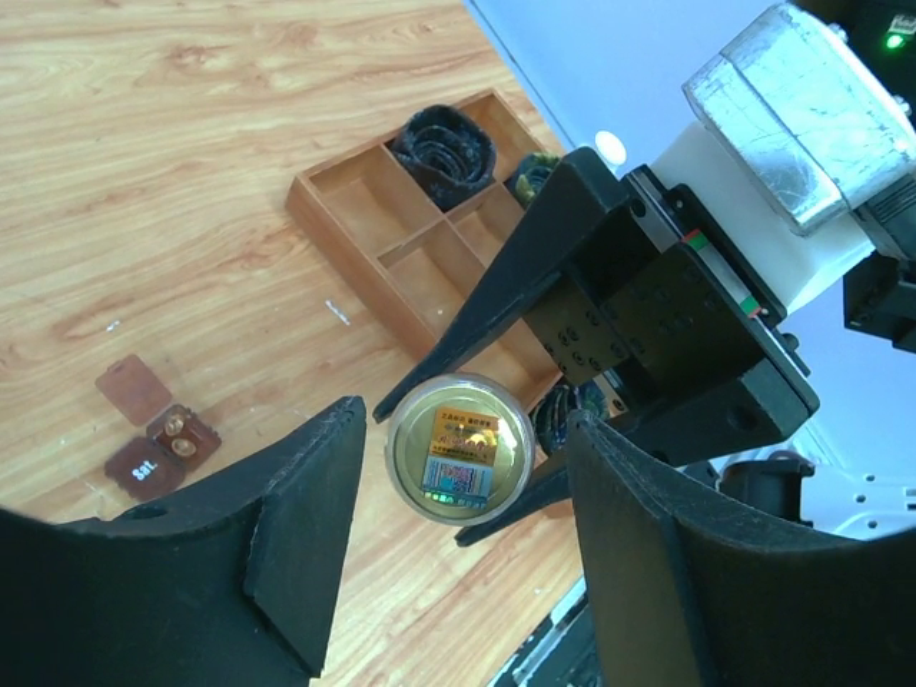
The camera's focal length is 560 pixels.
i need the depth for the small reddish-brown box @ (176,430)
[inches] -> Looking through the camera, the small reddish-brown box @ (176,430) is about 13.7 inches away.
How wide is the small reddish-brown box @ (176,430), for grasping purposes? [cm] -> Side to side, the width of the small reddish-brown box @ (176,430) is about 2.5 centimeters.
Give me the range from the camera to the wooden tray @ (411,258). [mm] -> From the lens, the wooden tray @ (411,258) is about 504 millimeters away.
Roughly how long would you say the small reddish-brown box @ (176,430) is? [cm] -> Lengthwise, the small reddish-brown box @ (176,430) comes in at around 3.7 centimeters.
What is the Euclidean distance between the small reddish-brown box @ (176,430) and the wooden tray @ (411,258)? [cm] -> The distance of the small reddish-brown box @ (176,430) from the wooden tray @ (411,258) is about 24.3 centimeters.
